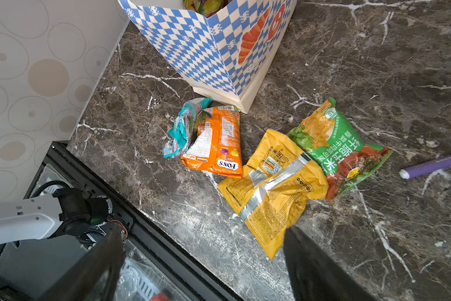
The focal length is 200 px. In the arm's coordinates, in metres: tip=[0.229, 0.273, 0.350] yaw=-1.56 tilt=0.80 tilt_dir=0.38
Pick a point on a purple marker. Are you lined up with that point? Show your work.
Purple marker: pixel (415, 171)
Spot straight below the gripper: (259, 201)
Offset right in the picture ≈ 0.249 m
Offset up in the picture ≈ 0.048 m
Picture right, in the arm's axes = (cos(yaw), sin(yaw)) = (cos(-1.56), sin(-1.56)) = (0.011, -1.000)
Picture up, in the arm's axes = (-sin(yaw), cos(yaw)) = (1.000, 0.011)
Move = offset right × picture right + offset up × picture up = 0.249 × (0.011, -1.000) + 0.048 × (1.000, 0.011) = (0.051, -0.248) m
Goal = tip + move = (0.229, 0.273) + (0.051, -0.248) = (0.280, 0.025) m
Length of the move = √(0.051² + (-0.248)²) = 0.253 m
Lined up (within 0.02 m)? 0.253 ≥ 0.02, so no
